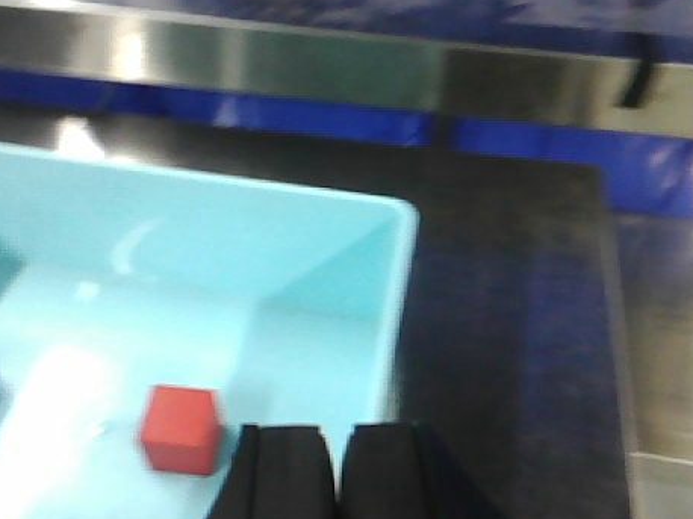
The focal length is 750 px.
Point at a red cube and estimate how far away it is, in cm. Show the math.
Location: (180, 428)
Opposite edges: (176, 470), (185, 388)
Span in pixels = √((185 - 176)² + (470 - 388)²) = 82 px
Physical span ≈ 4.4 cm
Depth = focal length × physical span / span in pixels = 750 × 4.4 / 82 = 40.2 cm
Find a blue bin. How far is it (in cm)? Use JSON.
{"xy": [248, 289], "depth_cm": 47.7}
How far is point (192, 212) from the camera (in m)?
0.435
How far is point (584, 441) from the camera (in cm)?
42.8
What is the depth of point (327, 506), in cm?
9.3
